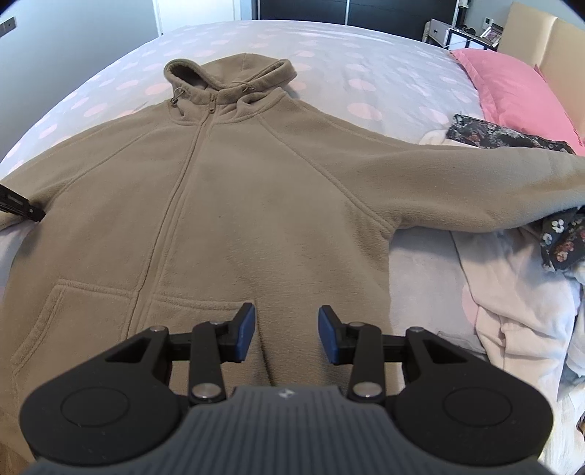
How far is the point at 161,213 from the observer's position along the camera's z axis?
11.85 inches

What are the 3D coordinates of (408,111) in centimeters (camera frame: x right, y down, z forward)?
(26.2, -29.3, 50.7)

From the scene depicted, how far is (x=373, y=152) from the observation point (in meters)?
0.362

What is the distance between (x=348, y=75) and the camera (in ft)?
1.980

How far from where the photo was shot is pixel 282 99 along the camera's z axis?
41.6cm

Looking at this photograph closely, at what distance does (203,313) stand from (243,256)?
70 millimetres

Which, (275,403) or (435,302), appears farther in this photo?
(435,302)

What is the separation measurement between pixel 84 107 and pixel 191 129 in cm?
50.5

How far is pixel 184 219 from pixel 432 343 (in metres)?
0.281

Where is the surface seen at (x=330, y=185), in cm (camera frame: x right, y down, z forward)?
(5.0, -7.1, 31.9)

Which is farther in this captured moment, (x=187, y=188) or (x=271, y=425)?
(x=187, y=188)

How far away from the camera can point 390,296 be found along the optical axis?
26.8 centimetres

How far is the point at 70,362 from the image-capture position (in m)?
0.197

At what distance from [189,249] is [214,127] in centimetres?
23.1

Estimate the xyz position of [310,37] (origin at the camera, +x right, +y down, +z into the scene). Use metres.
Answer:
(0.084, -0.820, 0.851)

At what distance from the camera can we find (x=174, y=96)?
1.479ft

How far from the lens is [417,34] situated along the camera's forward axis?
1.561m

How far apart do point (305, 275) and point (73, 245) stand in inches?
11.49

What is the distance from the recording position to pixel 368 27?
5.409ft

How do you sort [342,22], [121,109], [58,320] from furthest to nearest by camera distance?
[342,22]
[121,109]
[58,320]

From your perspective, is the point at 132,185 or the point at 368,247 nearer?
the point at 368,247

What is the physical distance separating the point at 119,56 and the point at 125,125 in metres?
2.012

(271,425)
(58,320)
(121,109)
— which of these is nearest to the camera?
(271,425)
